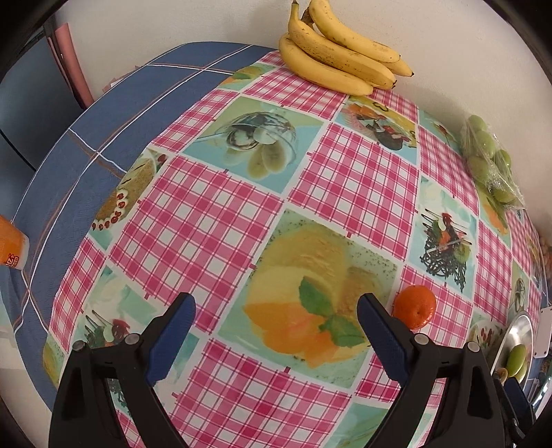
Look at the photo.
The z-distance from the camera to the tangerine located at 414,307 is 12.8 cm.
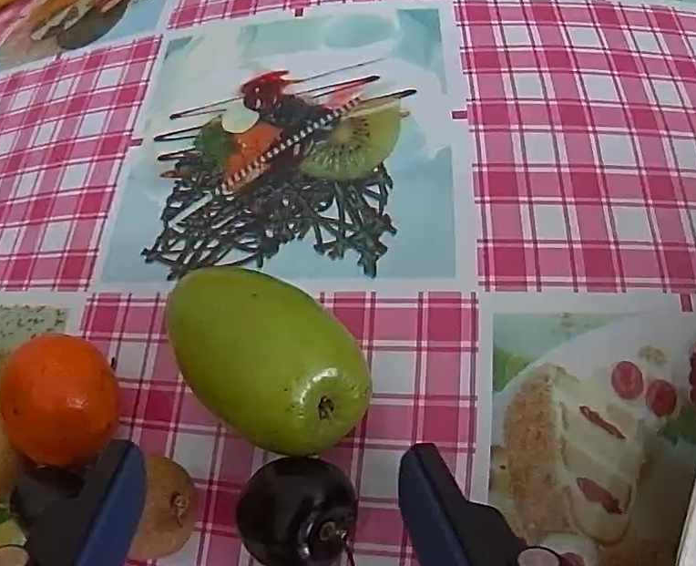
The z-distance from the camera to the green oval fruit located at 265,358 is 11.7 cm.
